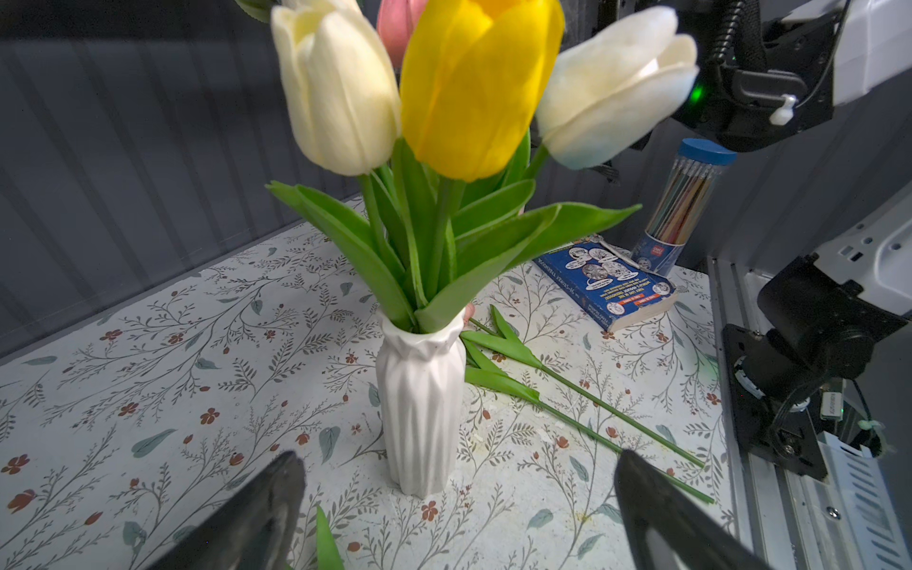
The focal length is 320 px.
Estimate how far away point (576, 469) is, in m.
0.302
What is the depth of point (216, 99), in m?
0.468
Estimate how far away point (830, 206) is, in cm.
50.4
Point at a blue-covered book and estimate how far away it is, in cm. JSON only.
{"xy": [622, 293], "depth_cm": 46.9}
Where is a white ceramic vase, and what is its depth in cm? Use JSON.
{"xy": [419, 361], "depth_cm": 18.3}
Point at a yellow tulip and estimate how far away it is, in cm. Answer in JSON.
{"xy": [482, 50], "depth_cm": 6.1}
